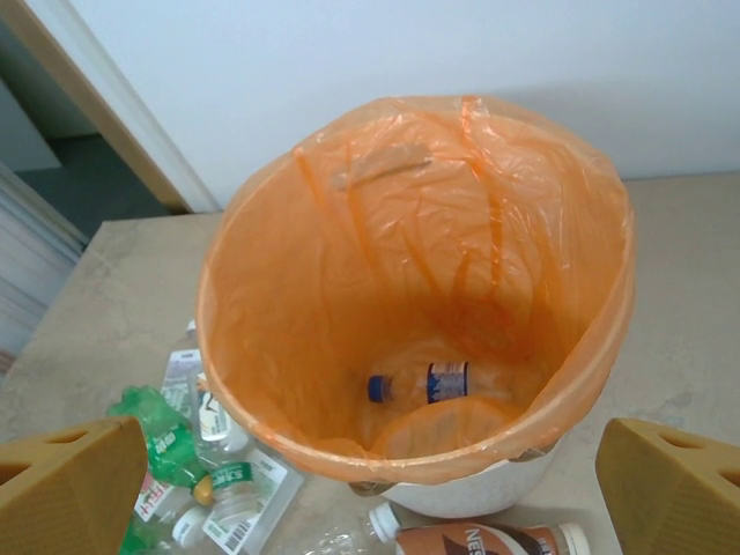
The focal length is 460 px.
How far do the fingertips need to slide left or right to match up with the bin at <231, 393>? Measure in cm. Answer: For the bin at <231, 393>: 7.6cm to the left.
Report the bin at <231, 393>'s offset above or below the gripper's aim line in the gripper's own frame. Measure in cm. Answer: It's 9.7cm down.
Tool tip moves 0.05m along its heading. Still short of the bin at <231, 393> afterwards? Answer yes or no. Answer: Yes
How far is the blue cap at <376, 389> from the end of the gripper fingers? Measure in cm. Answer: 41.1cm away.
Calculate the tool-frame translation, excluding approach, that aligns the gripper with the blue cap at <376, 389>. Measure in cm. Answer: Move 0.5cm to the right and 26.1cm down.
